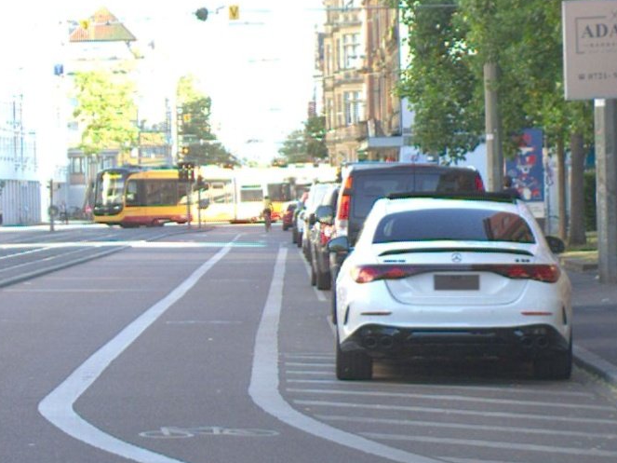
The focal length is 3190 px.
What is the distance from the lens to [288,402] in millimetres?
23788

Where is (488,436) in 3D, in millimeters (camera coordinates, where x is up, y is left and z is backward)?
(-1310, -1158, -20642)

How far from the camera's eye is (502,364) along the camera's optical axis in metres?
25.6

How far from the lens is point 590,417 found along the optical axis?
2232cm

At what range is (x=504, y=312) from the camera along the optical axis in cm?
2486

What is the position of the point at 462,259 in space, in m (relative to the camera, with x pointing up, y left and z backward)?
(-0.22, -1.19, -24.87)

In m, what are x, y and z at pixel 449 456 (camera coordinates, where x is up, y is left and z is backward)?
(-1.34, -0.85, -19.20)

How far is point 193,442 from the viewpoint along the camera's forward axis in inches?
799

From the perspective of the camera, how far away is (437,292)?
2476 cm

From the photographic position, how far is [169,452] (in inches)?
768

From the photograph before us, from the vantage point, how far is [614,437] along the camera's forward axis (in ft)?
67.7

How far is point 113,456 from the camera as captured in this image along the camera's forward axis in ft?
62.4
